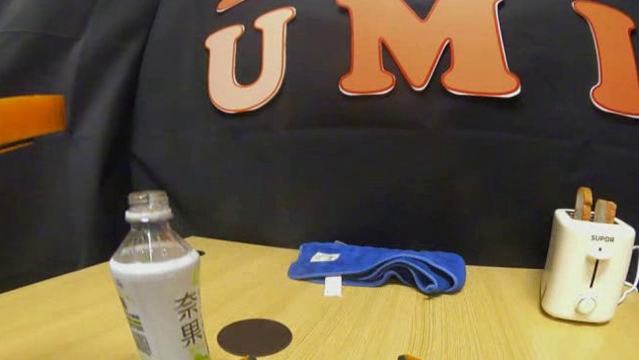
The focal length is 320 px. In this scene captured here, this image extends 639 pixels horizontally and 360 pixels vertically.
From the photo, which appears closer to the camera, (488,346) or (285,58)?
(488,346)

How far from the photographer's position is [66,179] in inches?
30.50

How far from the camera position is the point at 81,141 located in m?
0.798

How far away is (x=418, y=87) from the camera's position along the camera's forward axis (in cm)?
56.6

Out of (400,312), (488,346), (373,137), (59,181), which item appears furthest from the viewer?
(59,181)

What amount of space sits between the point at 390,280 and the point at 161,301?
18.25 inches

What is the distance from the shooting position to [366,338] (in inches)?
13.21

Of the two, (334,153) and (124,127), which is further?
(124,127)

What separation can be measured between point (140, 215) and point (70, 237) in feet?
3.083

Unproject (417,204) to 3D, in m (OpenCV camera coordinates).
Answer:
(0.190, 0.050, 0.594)

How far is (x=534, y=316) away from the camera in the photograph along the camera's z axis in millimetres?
331

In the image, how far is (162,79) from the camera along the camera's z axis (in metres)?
0.872

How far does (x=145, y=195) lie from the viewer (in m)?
0.167

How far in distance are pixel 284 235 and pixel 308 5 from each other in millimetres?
630

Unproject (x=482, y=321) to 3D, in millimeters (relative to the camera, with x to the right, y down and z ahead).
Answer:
(224, 211, 348)

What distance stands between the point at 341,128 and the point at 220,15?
0.547 metres

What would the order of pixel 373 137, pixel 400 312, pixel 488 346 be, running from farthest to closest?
1. pixel 373 137
2. pixel 400 312
3. pixel 488 346

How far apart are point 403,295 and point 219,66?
74.2 cm

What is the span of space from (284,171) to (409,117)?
0.300 metres

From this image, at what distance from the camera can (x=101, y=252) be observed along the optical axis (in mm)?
798

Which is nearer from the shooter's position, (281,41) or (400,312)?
(400,312)

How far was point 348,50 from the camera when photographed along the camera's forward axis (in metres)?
0.621

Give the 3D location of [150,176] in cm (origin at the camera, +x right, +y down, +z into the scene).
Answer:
(-53.1, -2.9, 90.0)
